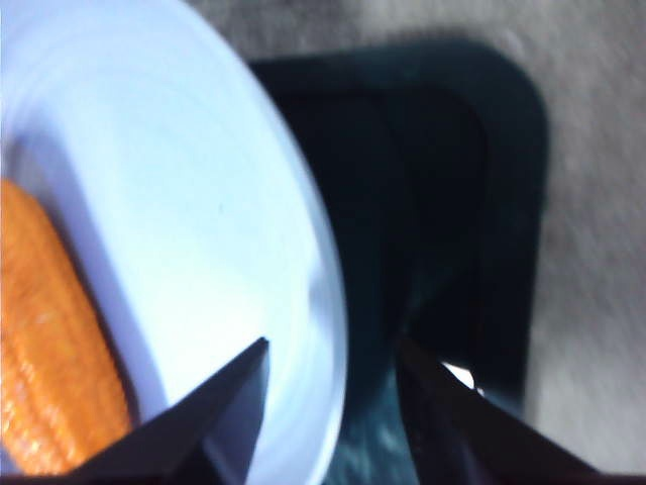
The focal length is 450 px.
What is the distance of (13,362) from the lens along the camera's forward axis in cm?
16.3

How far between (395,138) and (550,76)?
0.124 feet

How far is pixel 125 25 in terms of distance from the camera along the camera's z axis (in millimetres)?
148

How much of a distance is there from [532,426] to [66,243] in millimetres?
182

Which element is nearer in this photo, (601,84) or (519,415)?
(601,84)

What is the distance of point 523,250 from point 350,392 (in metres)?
0.070

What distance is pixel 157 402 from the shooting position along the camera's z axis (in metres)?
0.185

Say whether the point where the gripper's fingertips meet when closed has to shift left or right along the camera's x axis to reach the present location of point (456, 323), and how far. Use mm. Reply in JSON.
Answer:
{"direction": "right", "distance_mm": 33}

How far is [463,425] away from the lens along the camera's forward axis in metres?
0.077

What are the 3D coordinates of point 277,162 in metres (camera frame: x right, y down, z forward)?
(-0.016, -0.023, 0.134)

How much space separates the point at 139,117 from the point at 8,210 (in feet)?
0.213

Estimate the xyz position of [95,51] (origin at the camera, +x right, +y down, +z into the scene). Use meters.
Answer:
(-0.081, -0.066, 0.158)

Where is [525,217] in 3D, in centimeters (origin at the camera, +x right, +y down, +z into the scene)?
(4.6, -0.6, 10.8)

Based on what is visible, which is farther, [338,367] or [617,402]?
[338,367]

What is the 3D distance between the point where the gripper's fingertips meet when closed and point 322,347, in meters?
0.019

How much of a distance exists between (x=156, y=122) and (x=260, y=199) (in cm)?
4.6

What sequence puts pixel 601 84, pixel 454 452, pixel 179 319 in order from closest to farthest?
pixel 454 452
pixel 601 84
pixel 179 319

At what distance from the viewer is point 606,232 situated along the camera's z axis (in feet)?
0.347

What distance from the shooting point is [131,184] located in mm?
163

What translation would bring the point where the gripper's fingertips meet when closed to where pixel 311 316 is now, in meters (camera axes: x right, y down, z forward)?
(-0.007, -0.006, 0.017)

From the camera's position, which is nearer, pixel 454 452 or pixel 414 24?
pixel 454 452

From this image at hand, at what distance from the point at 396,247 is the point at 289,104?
5.1 cm

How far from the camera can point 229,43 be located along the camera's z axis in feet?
0.451

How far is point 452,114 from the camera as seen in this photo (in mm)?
110

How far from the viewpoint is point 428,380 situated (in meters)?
0.094

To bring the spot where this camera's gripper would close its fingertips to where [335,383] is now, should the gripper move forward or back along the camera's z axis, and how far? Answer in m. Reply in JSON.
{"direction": "forward", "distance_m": 0.019}

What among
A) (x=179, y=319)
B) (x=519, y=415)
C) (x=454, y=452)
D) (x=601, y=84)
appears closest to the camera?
(x=454, y=452)
